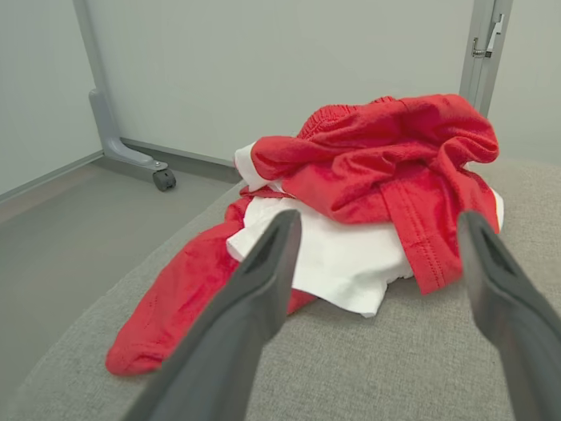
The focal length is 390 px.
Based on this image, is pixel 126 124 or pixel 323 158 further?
pixel 126 124

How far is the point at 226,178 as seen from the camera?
1.111 metres

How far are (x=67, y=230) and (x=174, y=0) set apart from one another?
56.7cm

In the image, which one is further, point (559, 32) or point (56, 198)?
point (56, 198)

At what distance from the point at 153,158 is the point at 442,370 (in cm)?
109.0

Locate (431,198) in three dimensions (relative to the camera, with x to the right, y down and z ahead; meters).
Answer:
(0.100, -0.008, 0.247)

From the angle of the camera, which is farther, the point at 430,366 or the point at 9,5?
the point at 9,5

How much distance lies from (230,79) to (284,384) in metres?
0.797

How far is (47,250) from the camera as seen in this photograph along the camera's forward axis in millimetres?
941

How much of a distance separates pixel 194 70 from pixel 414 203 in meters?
0.818

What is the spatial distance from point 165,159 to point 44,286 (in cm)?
45.7

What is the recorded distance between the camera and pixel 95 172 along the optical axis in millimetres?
1214

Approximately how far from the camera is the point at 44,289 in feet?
2.760

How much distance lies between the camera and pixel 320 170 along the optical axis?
0.941ft

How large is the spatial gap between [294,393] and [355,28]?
2.221 ft

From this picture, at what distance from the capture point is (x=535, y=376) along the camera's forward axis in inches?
2.19

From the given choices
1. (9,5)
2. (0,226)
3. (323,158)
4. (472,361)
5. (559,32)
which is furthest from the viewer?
(0,226)

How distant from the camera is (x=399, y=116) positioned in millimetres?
257

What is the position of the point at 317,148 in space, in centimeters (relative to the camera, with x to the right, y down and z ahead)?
(2.7, -4.6, 28.9)

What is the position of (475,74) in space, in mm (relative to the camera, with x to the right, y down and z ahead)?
(350, -248, 647)

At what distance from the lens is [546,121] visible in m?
0.625

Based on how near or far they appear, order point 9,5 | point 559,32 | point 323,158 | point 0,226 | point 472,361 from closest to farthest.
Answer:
point 472,361 < point 323,158 < point 559,32 < point 9,5 < point 0,226

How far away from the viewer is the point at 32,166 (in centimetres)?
105.5
